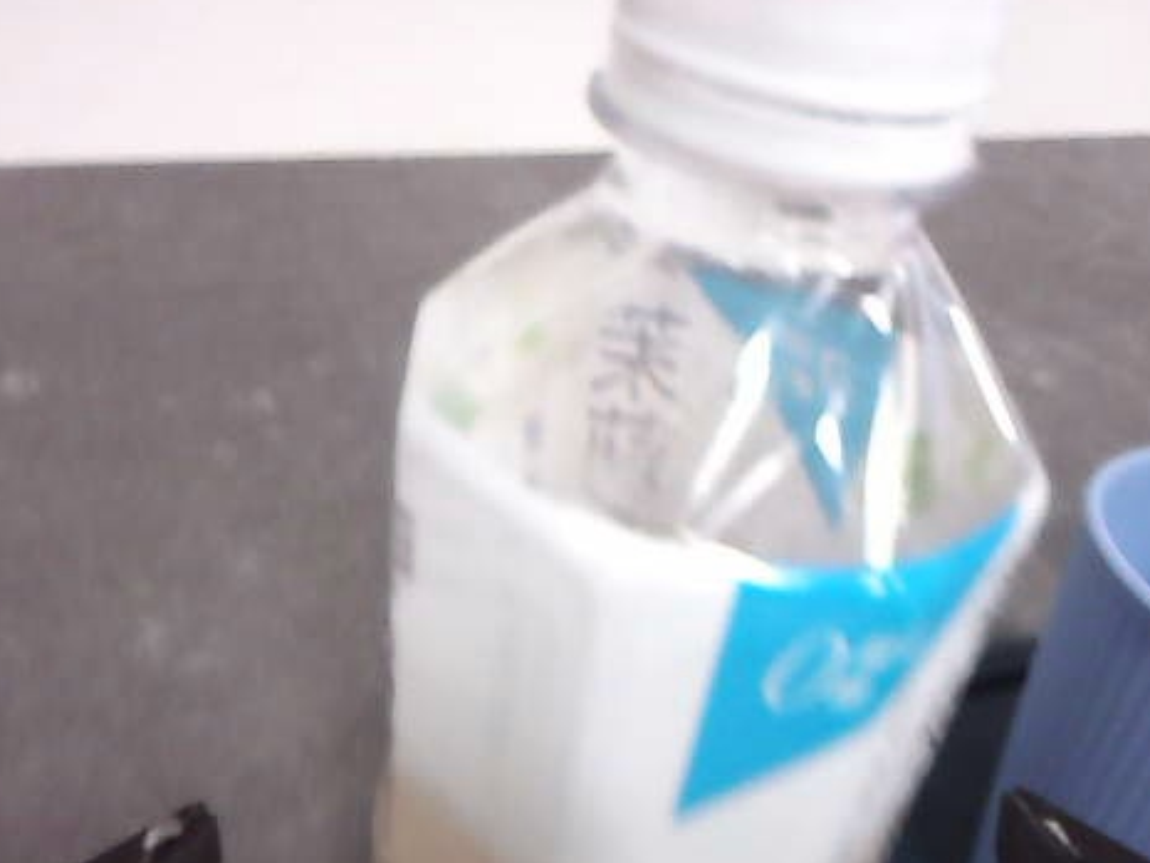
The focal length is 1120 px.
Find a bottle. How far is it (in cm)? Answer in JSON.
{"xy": [723, 483], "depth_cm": 9.6}
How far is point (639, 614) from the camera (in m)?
0.093
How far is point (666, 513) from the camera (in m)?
0.095
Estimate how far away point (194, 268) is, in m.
0.496
